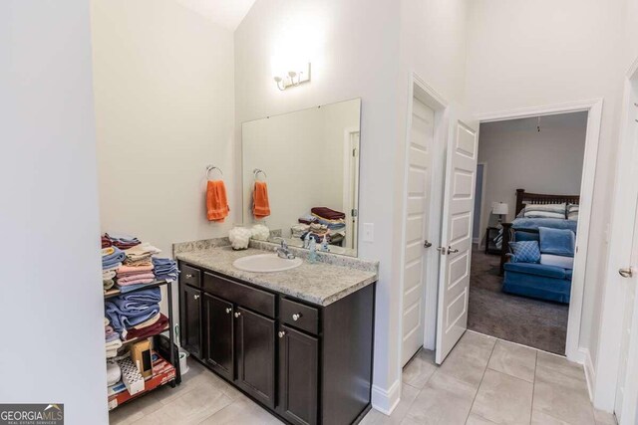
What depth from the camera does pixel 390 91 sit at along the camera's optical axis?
5.77 ft

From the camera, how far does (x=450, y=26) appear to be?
2406mm

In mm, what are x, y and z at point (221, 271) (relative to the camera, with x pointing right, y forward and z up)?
(-647, 1952, -392)

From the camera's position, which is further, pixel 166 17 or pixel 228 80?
pixel 228 80

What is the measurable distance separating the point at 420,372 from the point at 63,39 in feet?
8.96

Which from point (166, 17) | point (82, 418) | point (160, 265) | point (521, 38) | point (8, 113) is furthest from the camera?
point (521, 38)

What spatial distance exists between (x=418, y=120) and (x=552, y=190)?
562 centimetres

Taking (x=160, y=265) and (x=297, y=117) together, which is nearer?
(x=160, y=265)

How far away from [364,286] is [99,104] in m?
2.05

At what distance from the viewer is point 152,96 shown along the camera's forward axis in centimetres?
216

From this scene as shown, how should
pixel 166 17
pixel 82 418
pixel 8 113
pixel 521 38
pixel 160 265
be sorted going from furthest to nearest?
pixel 521 38 → pixel 166 17 → pixel 160 265 → pixel 82 418 → pixel 8 113

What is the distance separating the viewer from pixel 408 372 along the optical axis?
2295mm

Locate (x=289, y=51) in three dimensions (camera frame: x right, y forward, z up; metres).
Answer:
(-0.23, 2.29, 1.26)

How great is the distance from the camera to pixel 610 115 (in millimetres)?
2271

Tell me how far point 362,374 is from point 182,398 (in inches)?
48.2

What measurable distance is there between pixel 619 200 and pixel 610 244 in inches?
11.0

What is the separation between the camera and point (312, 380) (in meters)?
1.54

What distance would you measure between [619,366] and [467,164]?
1657 mm

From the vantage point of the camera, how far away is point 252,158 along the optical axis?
2645 millimetres

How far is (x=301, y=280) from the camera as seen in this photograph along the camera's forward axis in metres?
1.72

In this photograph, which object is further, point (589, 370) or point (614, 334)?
point (589, 370)

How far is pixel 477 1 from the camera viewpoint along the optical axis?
2.80 meters

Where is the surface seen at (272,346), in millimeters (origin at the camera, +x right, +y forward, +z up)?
(-270, 1707, -784)
